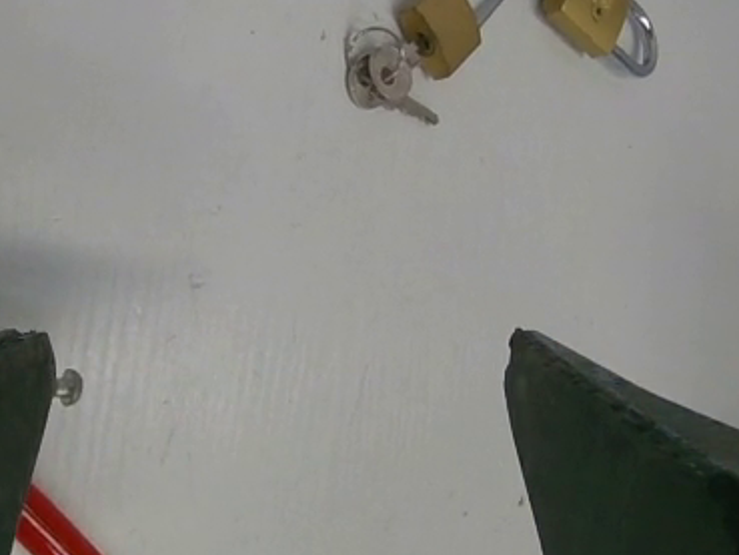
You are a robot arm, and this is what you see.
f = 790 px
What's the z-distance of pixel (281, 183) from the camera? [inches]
10.1 in

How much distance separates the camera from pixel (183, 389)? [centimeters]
23.5 cm

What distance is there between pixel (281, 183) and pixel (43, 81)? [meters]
0.084 m

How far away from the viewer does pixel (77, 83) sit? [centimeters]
20.9 cm

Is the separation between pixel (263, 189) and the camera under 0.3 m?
yes

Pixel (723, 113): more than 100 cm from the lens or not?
no

